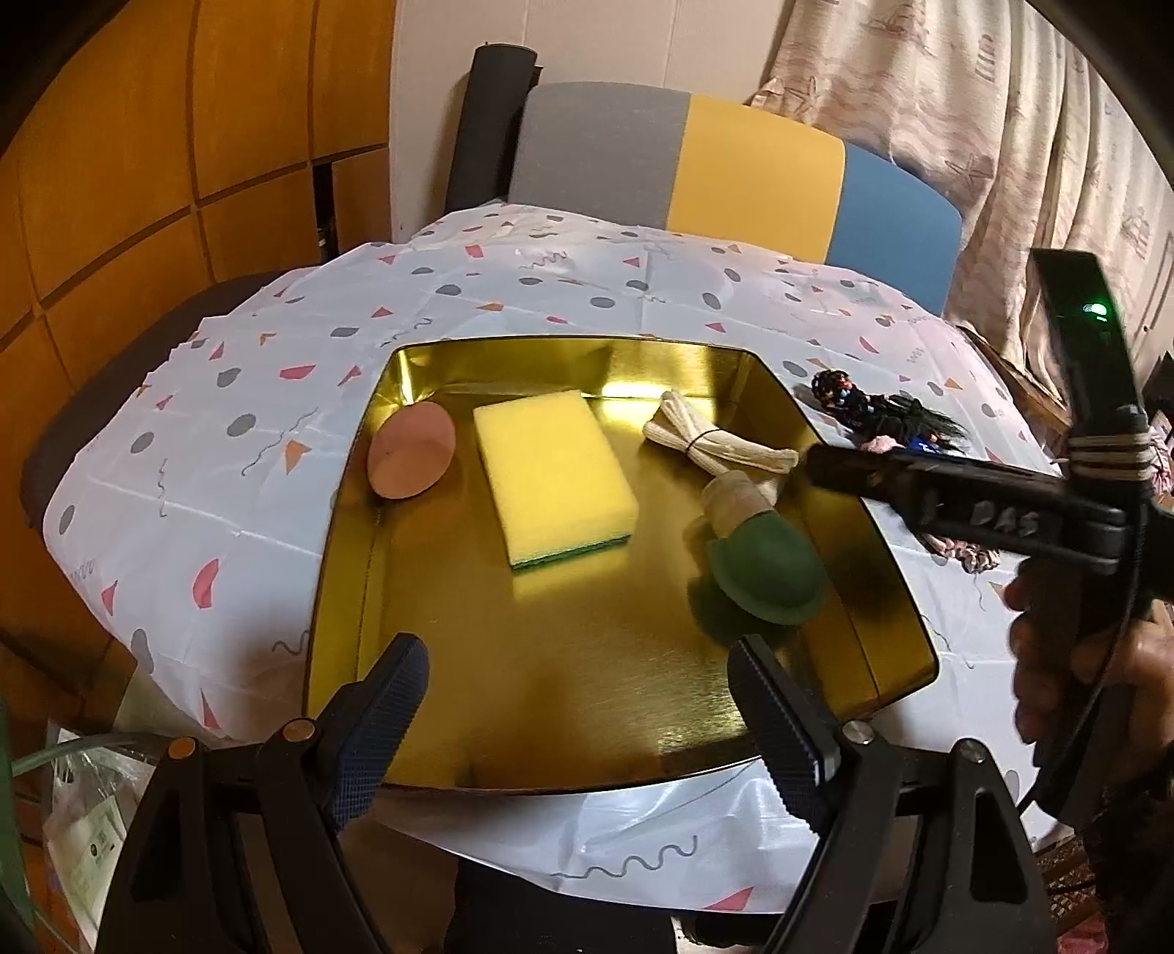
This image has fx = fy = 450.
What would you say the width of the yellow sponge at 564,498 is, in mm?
70 millimetres.
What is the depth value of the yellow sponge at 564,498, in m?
0.231 metres.
